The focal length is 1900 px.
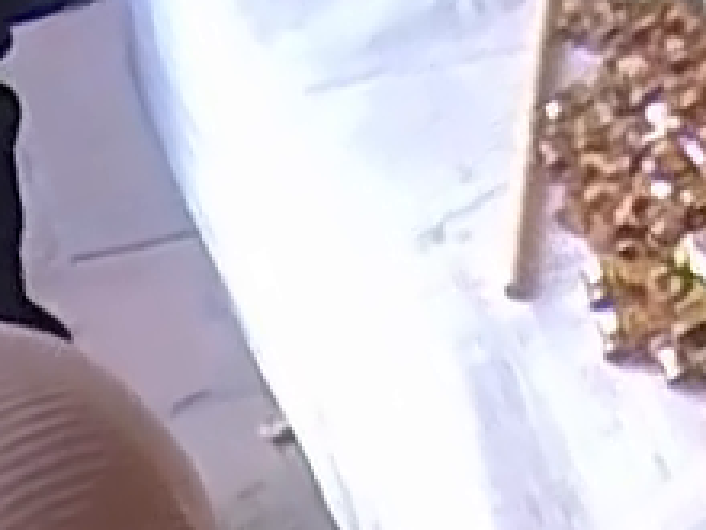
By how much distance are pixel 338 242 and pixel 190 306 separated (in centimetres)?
51.4

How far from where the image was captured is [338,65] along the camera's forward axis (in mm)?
530

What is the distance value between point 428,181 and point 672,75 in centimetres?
7.9

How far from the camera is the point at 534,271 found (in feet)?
1.585

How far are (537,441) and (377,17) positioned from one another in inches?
6.04

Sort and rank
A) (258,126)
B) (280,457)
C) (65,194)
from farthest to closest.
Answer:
(65,194), (280,457), (258,126)

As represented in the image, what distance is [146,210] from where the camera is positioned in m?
1.082

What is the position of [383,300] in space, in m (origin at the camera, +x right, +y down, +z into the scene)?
(0.008, 0.009, 0.483)

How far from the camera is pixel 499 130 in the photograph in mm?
517

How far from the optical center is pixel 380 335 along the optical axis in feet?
1.562

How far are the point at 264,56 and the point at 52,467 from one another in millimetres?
192

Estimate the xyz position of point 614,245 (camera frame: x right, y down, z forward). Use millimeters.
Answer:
(67, -5, 488)

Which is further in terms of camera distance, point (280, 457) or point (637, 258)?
point (280, 457)

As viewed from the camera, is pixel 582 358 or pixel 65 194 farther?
pixel 65 194

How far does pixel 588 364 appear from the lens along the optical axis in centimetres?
46.4

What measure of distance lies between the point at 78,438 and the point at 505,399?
0.397ft

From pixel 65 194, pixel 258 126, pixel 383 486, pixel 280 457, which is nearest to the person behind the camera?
pixel 383 486

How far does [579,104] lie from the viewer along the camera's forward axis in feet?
1.716

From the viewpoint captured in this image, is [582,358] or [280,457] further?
[280,457]

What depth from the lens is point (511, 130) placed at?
1.695 ft

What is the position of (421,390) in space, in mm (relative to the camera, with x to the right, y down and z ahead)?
(17, 30, 458)

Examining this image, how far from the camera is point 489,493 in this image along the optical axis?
43.7cm

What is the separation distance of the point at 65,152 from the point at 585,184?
1.913ft
